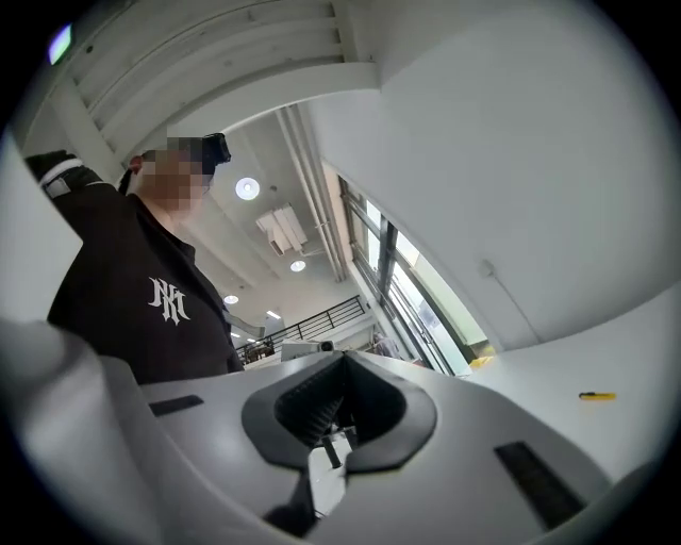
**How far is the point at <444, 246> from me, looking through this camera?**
1.07 meters

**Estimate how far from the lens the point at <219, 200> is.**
3.65 meters

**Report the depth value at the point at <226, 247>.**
4.70 meters

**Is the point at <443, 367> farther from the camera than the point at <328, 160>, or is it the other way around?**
The point at <328, 160>

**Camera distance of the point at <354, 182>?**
2.05 meters

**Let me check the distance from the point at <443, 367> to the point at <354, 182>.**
3.32 meters

